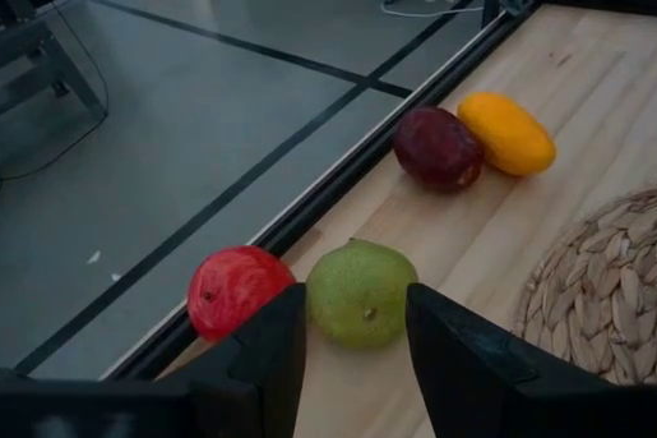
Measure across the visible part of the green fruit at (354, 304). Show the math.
True size ≈ 7.3 cm
Opposite edges: (344, 345), (371, 243)
Apparent size = √((371 - 344)² + (345 - 243)²) = 106 px
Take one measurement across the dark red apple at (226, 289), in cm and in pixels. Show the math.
True size ≈ 7.1 cm
Opposite edges: (190, 319), (269, 254)
Apparent size = √((269 - 190)² + (319 - 254)²) = 102 px
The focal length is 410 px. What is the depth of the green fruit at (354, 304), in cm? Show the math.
Depth = focal length × true size / apparent size = 410 × 7.3 / 106 = 28.2 cm
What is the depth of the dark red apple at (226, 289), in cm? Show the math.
Depth = focal length × true size / apparent size = 410 × 7.1 / 102 = 28.5 cm
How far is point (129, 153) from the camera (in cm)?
202.9
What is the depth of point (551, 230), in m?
0.344
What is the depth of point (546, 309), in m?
0.292
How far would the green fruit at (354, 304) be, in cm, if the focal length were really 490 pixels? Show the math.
Depth = focal length × true size / apparent size = 490 × 7.3 / 106 = 33.7 cm
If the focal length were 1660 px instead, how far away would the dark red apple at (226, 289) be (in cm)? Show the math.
Depth = focal length × true size / apparent size = 1660 × 7.1 / 102 = 115.5 cm
